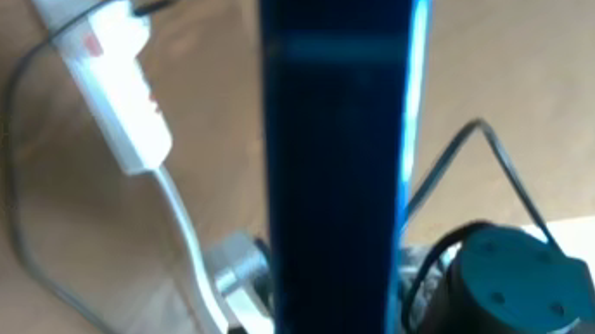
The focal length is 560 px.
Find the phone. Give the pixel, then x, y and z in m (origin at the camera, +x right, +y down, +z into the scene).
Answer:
(343, 97), at (0.004, -0.005, 0.045)

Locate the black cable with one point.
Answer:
(12,218)

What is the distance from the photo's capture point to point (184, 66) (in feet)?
2.252

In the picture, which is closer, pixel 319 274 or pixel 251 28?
pixel 319 274

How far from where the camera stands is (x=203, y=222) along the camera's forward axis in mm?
651

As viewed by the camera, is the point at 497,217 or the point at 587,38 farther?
the point at 497,217

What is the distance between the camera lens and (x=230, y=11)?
0.869 m

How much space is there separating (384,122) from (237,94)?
789 millimetres

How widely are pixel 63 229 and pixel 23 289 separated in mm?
61

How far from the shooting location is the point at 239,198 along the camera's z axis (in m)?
0.756

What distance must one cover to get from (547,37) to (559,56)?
3.4 cm

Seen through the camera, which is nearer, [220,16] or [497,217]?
[220,16]

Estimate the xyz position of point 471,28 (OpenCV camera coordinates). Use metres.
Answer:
(0.255, -0.202, 0.822)

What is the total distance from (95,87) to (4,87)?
0.268 ft

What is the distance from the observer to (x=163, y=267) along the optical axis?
21.95 inches

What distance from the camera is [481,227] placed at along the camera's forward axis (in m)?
0.262

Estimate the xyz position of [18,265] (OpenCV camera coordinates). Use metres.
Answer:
(-0.193, 0.069, 0.395)

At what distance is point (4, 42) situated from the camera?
0.430 metres

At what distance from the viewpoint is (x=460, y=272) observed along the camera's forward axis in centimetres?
23.1
